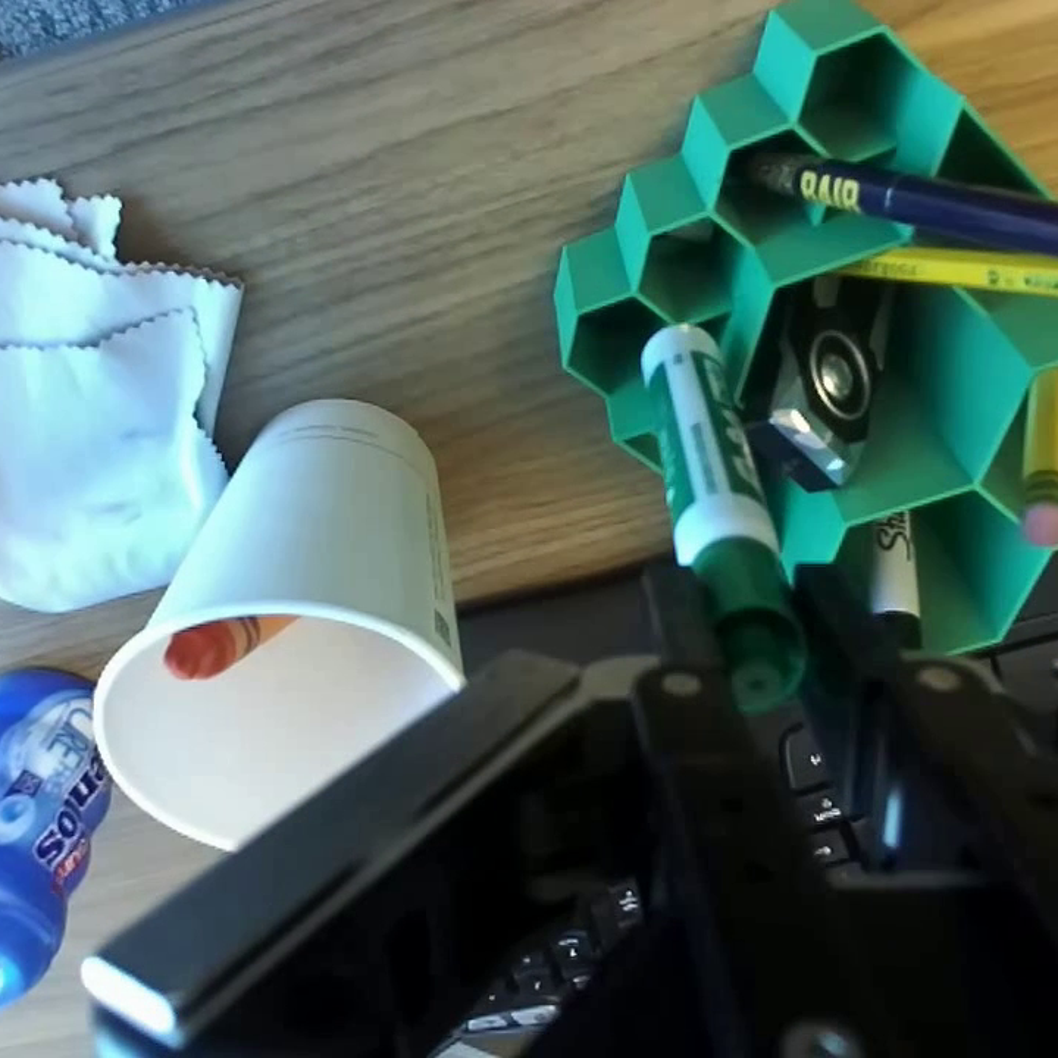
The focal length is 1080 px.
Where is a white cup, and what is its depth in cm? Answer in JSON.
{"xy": [325, 516], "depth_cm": 25.4}
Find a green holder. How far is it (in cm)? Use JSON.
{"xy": [951, 369], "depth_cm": 24.4}
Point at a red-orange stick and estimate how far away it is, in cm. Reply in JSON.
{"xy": [216, 645], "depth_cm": 22.6}
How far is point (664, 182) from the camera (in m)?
0.261
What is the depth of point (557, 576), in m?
0.355
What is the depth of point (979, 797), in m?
0.097
